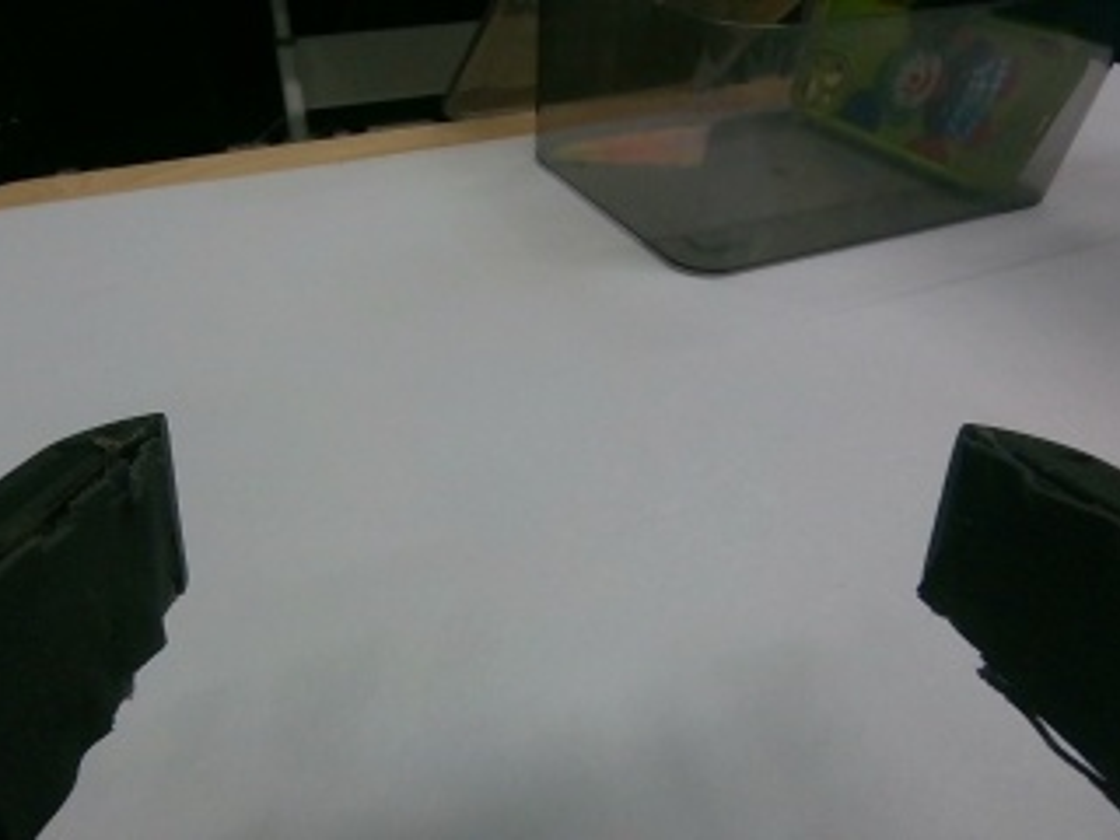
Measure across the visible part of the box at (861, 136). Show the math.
True span ~ 25.2 cm
Endpoints: (540, 136), (1072, 136)
Span in the image = 1072 - 540 = 532 px
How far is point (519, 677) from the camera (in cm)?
17.5
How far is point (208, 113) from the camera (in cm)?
149.3
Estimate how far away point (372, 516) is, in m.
0.214
